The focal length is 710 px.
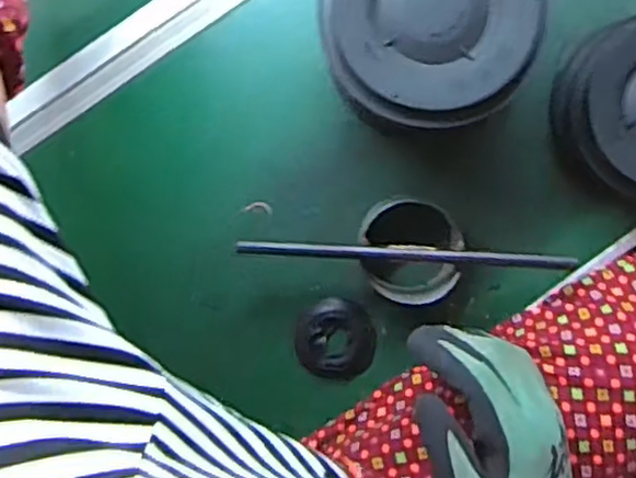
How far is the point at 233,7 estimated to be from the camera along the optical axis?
1.858 ft

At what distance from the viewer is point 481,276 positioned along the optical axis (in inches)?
22.50

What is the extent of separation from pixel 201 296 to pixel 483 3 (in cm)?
31.1

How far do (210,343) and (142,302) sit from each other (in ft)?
0.203

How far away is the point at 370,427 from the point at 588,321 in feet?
0.570

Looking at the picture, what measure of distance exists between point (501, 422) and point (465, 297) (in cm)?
15.9

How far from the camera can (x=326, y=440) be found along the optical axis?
1.801 ft

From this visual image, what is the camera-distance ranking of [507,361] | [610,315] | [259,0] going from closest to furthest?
[507,361] < [610,315] < [259,0]

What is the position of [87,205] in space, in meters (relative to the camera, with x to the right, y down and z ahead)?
(-0.179, -0.028, 0.567)

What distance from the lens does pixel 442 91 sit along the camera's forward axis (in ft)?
1.411

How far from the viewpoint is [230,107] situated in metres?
0.576

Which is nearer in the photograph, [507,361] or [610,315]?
[507,361]

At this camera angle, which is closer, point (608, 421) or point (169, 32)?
point (608, 421)

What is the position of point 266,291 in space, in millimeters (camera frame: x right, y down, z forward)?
(-40, 40, 586)

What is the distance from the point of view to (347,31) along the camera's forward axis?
433mm

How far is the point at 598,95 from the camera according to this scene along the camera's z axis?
0.514 m

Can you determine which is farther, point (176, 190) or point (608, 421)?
point (176, 190)

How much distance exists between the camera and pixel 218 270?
579 millimetres

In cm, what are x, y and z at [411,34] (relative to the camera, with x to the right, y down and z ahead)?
(5.9, -12.8, 43.3)

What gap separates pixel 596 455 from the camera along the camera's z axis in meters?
0.487

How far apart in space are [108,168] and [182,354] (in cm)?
15.7

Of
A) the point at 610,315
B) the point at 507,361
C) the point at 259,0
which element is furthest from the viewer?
the point at 259,0

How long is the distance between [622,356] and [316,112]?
0.286 meters
